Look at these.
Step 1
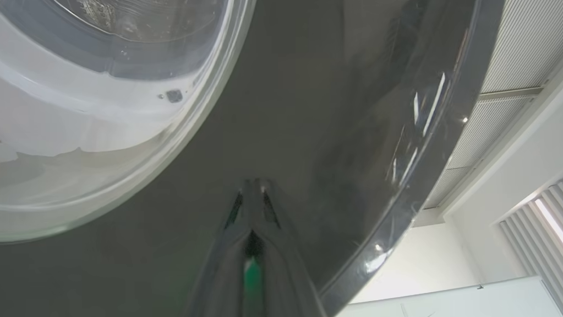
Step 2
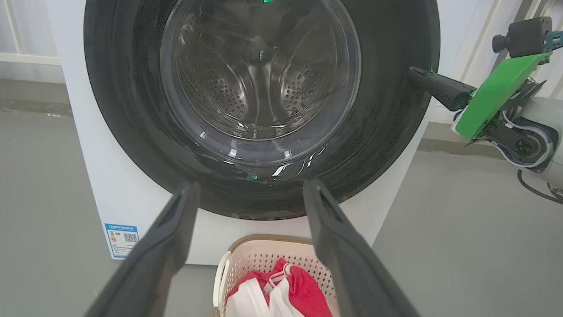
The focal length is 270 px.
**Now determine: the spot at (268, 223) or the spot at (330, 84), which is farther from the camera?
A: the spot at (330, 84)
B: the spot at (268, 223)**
B

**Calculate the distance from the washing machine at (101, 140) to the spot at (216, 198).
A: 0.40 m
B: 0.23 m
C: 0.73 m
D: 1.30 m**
B

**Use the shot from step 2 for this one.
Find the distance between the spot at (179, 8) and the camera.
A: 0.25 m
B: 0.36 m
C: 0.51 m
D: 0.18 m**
B

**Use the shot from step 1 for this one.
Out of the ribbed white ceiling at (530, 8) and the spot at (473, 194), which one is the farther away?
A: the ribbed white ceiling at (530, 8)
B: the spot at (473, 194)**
B

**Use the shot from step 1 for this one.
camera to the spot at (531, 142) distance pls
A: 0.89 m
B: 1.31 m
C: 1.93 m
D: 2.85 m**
C

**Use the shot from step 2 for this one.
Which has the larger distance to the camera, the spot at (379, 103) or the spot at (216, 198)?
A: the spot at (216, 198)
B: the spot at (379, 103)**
A

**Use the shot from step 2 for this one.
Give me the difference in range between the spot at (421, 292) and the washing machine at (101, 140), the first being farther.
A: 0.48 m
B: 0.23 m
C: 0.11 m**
B

